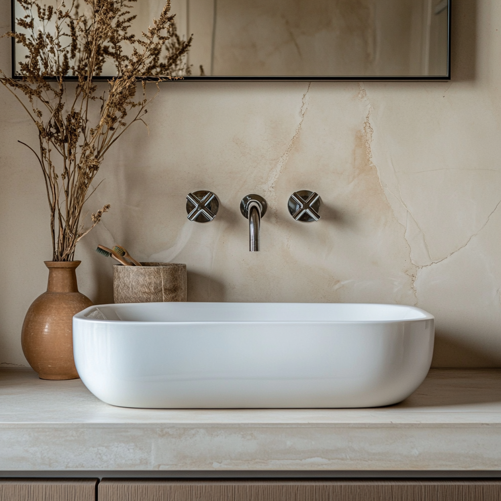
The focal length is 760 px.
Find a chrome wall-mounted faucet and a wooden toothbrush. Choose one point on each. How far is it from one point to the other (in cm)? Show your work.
Chrome wall-mounted faucet: pixel (254, 217), depth ≈ 139.7 cm
Wooden toothbrush: pixel (111, 255), depth ≈ 140.5 cm
Difference across the image ≈ 27.3 cm
Depth difference = 140.5 - 139.7 = 0.8 cm
Total distance = √(difference across the image² + depth difference²) = √(27.3² + 0.8²) = 27.3 cm
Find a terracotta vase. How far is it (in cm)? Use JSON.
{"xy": [54, 323], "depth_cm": 131.6}
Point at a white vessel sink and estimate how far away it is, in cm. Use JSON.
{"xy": [251, 355], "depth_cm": 112.1}
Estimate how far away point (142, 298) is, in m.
1.37
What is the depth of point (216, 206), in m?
1.45
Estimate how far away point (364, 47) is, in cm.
145.9
